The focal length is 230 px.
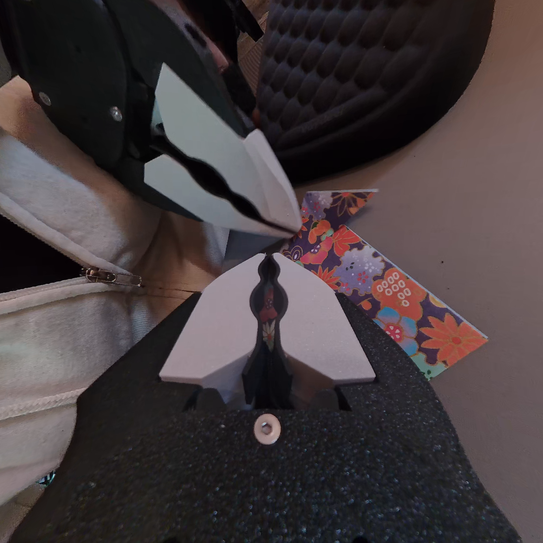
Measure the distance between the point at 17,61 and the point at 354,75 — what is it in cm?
15.5

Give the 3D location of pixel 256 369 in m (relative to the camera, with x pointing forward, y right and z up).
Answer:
(0.135, -0.009, -0.058)

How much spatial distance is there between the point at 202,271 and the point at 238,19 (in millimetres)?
904

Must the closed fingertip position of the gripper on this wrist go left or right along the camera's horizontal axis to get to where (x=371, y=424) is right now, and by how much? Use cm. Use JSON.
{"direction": "right", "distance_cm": 2.4}

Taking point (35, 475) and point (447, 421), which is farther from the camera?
point (35, 475)

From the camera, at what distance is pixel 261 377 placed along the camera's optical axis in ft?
0.44

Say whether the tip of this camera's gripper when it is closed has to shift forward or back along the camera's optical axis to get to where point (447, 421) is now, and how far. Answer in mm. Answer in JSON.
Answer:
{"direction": "back", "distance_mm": 89}

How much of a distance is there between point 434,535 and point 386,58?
0.15 meters

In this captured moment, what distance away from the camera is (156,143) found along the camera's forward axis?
0.12m

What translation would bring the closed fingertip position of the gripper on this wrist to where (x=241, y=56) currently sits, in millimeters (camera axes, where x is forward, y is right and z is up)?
(131, -35, 251)

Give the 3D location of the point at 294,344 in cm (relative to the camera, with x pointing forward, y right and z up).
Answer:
(7.4, 0.8, -2.4)

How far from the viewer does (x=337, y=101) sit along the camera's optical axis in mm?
115

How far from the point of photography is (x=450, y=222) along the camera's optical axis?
0.299ft

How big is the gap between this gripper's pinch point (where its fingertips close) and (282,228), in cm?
2.2

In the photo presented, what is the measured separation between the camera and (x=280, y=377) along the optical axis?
0.13 m

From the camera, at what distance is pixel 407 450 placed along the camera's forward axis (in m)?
0.05

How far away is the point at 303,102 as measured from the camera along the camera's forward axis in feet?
0.43

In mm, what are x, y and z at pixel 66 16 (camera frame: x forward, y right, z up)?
(86, -77, 96)

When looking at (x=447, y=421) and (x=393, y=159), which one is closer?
(x=447, y=421)

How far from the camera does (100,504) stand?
0.04 meters

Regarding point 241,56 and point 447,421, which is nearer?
point 447,421

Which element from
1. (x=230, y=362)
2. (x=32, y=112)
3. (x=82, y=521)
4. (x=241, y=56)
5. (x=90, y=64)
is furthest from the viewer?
(x=241, y=56)

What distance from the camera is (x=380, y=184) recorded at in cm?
11.2

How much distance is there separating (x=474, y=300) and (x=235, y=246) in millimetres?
143

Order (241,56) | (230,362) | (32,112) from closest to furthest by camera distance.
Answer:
(230,362) < (32,112) < (241,56)

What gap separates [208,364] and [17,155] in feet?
0.52
